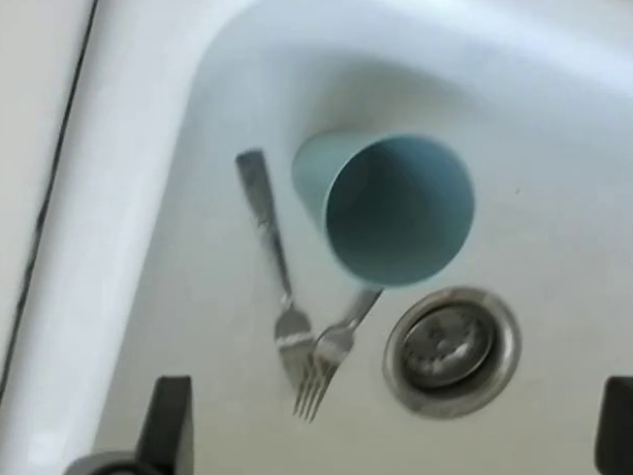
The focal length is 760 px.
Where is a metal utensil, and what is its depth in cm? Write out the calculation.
Pixel: (294, 339)
Edges: (247, 151), (304, 380)
Apparent span = √((304 − 247)² + (380 − 151)²) = 236 px
True span ≈ 18.0 cm
Distance = focal length × true span ÷ apparent span = 760 × 18.0 ÷ 236 = 58.0 cm
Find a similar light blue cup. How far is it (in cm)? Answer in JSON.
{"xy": [381, 184], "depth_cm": 50.9}
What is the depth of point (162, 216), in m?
0.52
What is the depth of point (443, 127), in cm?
53.9
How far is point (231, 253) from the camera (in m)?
0.54
